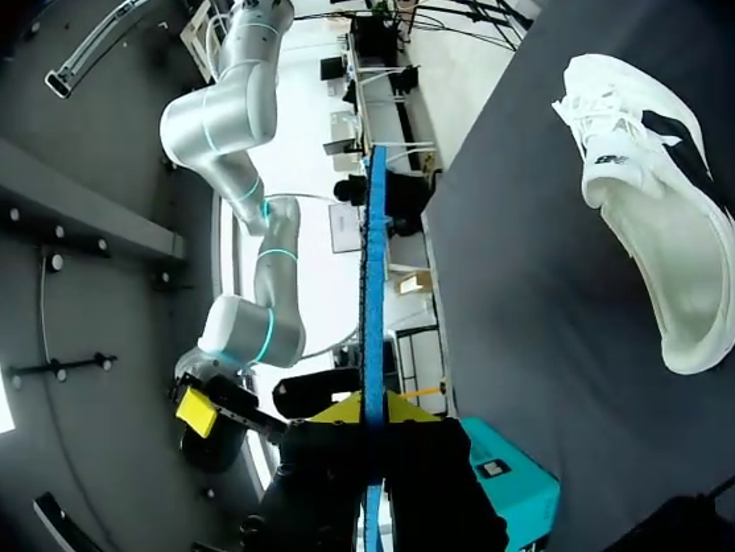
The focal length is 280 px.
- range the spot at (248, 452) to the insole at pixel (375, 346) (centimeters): 351.3
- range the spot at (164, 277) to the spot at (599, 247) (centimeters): 354.2
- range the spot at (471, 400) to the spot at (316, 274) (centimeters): 271.4
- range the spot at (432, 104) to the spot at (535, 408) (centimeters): 307.8
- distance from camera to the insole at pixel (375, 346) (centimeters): 8.4
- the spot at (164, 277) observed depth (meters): 2.613
